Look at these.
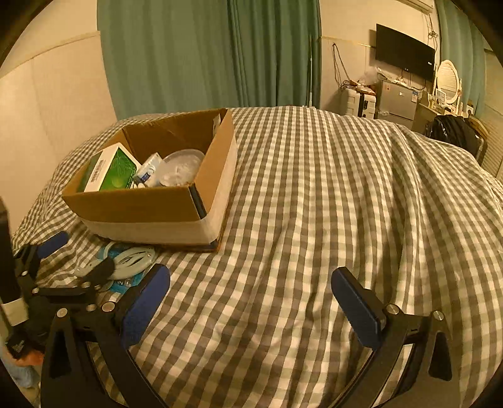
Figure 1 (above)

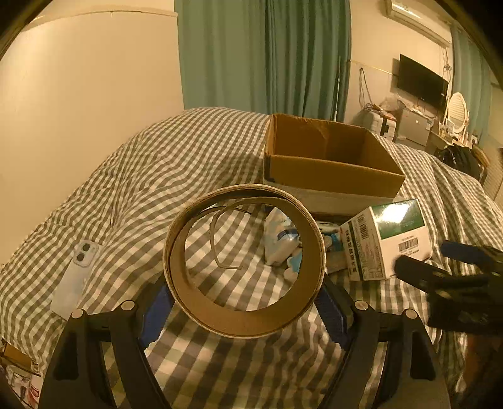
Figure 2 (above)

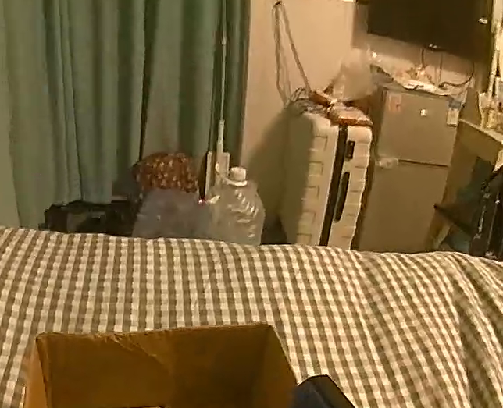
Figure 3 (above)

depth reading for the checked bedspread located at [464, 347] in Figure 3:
0.563m
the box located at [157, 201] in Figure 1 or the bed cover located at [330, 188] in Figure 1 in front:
the box
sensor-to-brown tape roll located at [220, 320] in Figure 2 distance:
0.096m
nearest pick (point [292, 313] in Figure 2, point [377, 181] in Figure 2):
point [292, 313] in Figure 2
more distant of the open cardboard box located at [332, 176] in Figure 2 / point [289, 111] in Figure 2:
point [289, 111] in Figure 2
